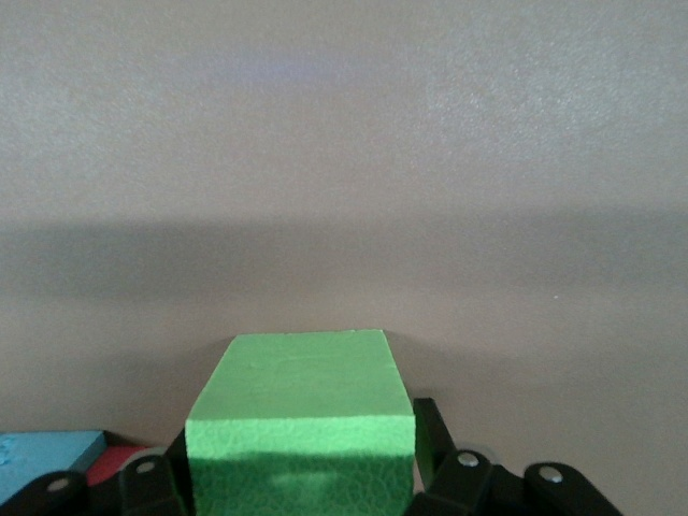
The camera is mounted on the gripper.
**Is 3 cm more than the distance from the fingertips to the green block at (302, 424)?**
No

